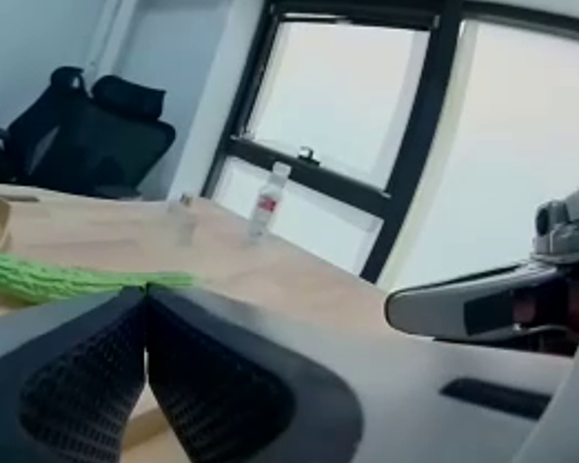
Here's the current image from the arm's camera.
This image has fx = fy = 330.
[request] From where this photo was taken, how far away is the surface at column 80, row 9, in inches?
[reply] Estimated at 58.4 in.
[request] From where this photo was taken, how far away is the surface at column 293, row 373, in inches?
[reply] Estimated at 3.0 in.
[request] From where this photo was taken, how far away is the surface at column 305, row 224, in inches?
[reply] Estimated at 64.6 in.
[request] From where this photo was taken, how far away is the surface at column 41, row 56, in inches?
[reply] Estimated at 55.4 in.
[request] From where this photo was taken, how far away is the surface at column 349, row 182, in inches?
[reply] Estimated at 60.1 in.
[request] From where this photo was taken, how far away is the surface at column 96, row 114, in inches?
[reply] Estimated at 46.4 in.
